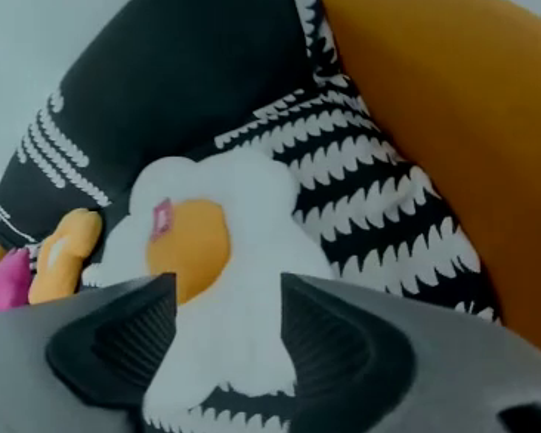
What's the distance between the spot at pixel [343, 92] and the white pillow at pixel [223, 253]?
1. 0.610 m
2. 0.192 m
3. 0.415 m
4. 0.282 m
4
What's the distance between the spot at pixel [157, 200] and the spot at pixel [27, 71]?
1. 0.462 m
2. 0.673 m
1
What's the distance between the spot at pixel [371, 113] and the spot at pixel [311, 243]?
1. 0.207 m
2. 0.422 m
1
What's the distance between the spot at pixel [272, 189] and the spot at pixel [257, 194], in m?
0.017 m.
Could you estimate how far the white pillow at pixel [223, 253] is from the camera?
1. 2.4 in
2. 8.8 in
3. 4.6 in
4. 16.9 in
2
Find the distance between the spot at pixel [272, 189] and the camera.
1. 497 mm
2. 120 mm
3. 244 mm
3
